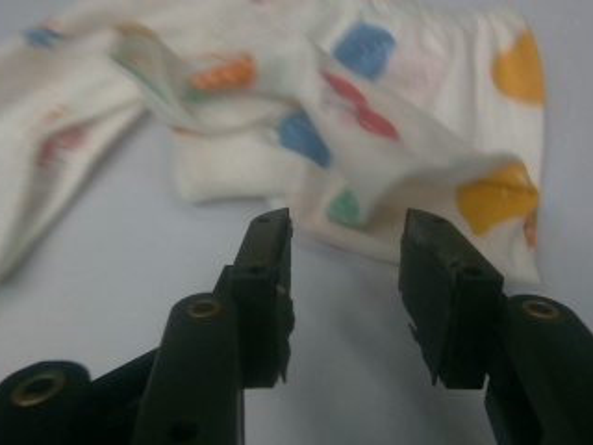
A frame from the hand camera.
### how about the point at (x=189, y=208), is it farther than 92 millimeters from the camera
(Y/N)
Y

### So how far away from us is the point at (x=304, y=364) in this picture (millimetres)? Leave out the unit.
124

### Along the viewing direction, how far away is the point at (x=50, y=151) (millimetres)? Leave out the unit.
179

### ok so the point at (x=171, y=138) and the point at (x=480, y=238), which one is further away from the camera in this shot
point at (x=171, y=138)

### Give me the depth of the point at (x=110, y=63). (in millimetres) Leave out the unit.
190

### distance from camera to the point at (x=60, y=102) (millimetres)? Leave out the unit.
189

